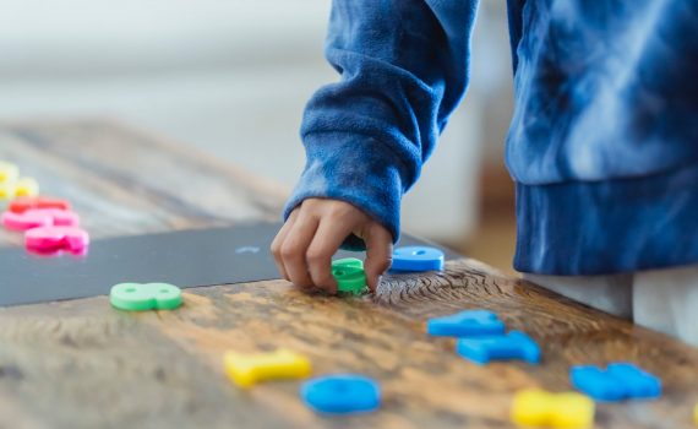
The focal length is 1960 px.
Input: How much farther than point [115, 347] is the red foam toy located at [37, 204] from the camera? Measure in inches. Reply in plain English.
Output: Taking point [115, 347] as the reference, the red foam toy located at [37, 204] is farther away by 12.5in.
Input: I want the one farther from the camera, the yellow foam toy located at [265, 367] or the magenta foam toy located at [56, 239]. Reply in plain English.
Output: Of the pair the yellow foam toy located at [265, 367] and the magenta foam toy located at [56, 239], the one farther out is the magenta foam toy.
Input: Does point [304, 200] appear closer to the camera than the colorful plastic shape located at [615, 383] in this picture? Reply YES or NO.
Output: NO
